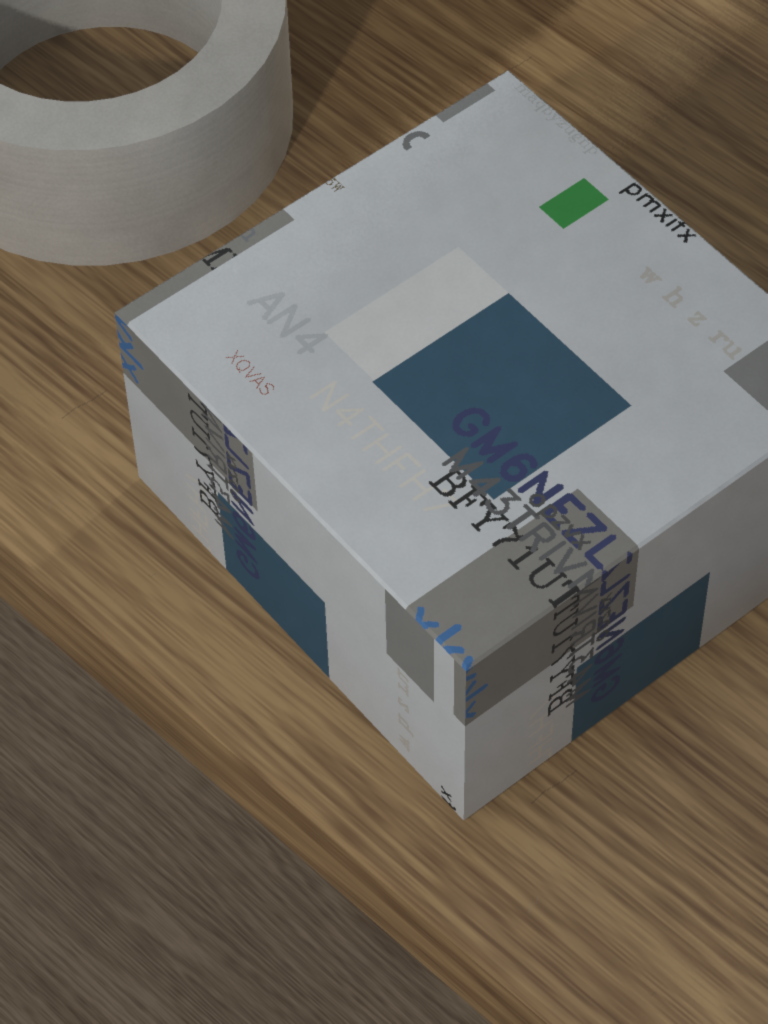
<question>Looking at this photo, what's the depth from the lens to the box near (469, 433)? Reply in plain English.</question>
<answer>Approximately 67.4 cm.</answer>
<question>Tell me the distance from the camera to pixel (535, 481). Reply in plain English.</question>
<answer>About 66.6 cm from the camera.</answer>
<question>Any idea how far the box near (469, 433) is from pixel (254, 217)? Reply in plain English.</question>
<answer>16.0 cm or so.</answer>
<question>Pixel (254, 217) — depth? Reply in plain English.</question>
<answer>Looks like 80.8 cm.</answer>
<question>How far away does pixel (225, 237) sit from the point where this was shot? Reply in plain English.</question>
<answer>The camera is 80.4 cm from pixel (225, 237).</answer>
